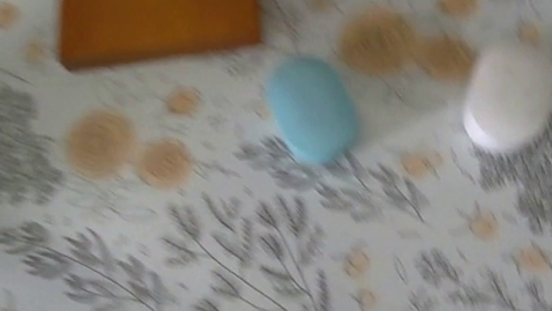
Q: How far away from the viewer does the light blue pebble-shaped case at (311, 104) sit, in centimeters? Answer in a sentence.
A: The distance from the camera to the light blue pebble-shaped case at (311, 104) is 27.4 cm.
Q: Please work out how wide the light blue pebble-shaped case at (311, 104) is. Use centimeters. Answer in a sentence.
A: A grasp on the light blue pebble-shaped case at (311, 104) requires a jaw opening of about 4.0 cm.
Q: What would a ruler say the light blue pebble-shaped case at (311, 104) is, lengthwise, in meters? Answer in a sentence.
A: Based on the photo, the length of the light blue pebble-shaped case at (311, 104) is estimated at 0.059 m.
